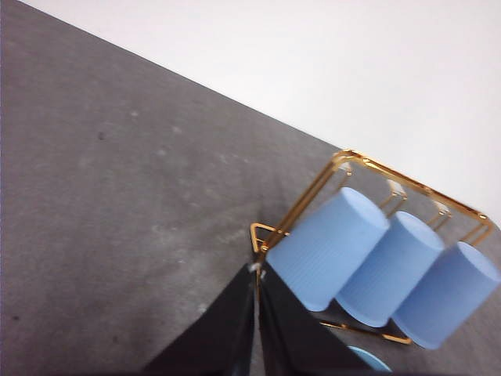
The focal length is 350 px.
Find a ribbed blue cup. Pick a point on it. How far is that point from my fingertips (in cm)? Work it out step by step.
Where the fingertips would meet: pixel (259, 273), depth ≈ 12.3 cm
Ribbed blue cup: pixel (315, 258), depth ≈ 33.8 cm
Forward = object depth − fingertip depth = 33.8 − 12.3 = 21.5 cm
Right of the fingertips ≈ 5.5 cm
Down from the fingertips ≈ 3.7 cm
Distance = √(forward² + right² + down²) = √(21.5² + 5.5² + 3.7²) = 22.5 cm
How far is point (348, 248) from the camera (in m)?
0.33
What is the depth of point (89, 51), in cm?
59.0
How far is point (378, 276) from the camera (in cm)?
36.5
